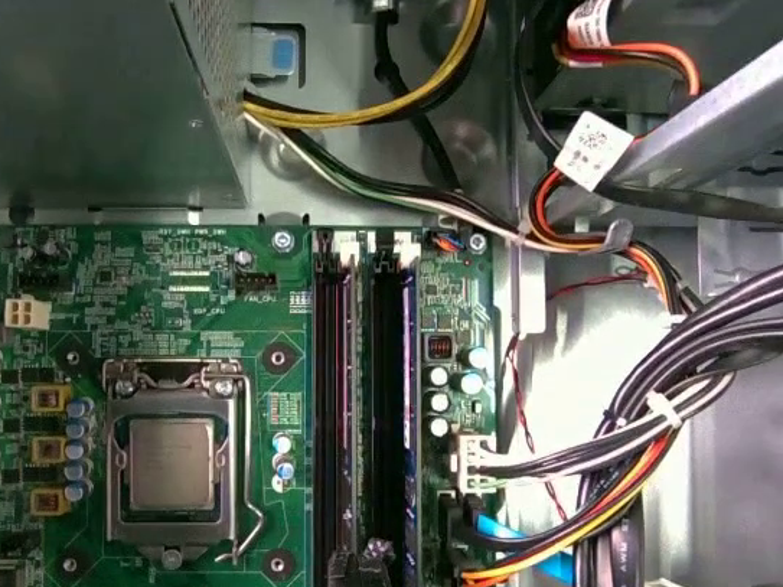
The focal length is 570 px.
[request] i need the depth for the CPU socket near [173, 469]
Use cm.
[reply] ~20.2 cm
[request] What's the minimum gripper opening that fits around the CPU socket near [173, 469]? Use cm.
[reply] ~4.5 cm
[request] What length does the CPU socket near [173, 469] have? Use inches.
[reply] ~2.9 in
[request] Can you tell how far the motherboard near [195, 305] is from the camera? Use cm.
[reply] ~21.1 cm
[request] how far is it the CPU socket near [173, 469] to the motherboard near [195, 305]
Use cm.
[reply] ~6.0 cm
